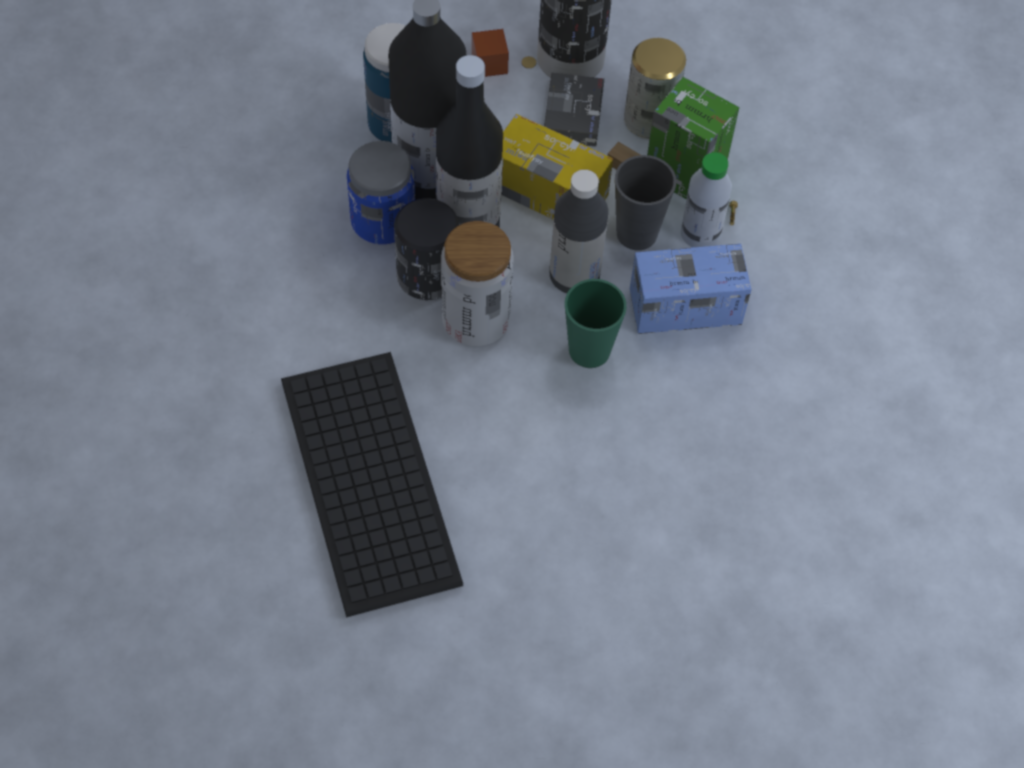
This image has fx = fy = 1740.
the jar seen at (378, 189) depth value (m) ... 2.00
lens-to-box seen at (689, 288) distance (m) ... 1.98
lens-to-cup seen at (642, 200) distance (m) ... 2.10
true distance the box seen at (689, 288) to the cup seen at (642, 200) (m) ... 0.17
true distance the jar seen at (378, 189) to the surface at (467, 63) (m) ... 0.22
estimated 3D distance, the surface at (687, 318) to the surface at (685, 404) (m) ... 0.10
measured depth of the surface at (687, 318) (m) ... 2.02
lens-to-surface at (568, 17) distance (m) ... 2.12
